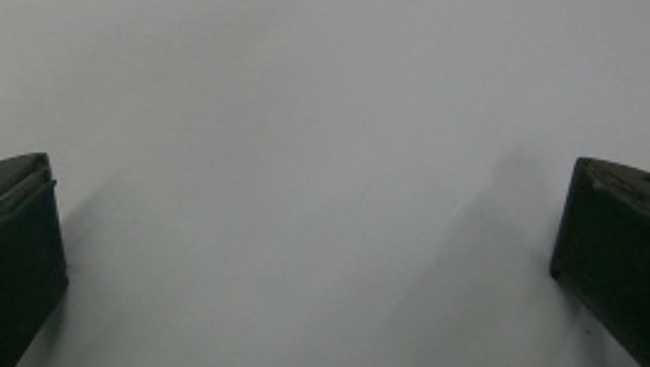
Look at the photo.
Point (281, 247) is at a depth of 10 cm.
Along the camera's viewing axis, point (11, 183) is 7 cm out.
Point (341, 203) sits 11 cm from the camera.
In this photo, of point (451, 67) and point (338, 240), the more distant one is point (451, 67).
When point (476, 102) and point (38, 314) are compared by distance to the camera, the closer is point (38, 314).
